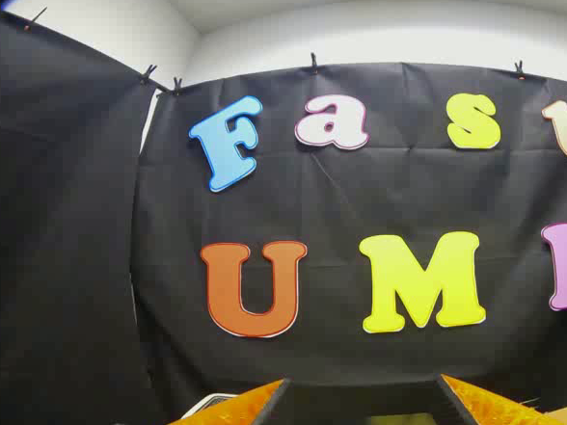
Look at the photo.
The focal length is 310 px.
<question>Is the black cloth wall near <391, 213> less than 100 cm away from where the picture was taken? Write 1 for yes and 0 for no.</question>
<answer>1</answer>
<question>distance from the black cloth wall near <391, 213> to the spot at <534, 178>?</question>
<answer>45.8 cm</answer>
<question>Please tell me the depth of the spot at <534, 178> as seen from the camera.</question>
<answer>66.3 cm</answer>
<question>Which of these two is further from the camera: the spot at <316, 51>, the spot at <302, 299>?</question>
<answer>the spot at <316, 51></answer>
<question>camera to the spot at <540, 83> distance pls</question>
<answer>74.8 cm</answer>
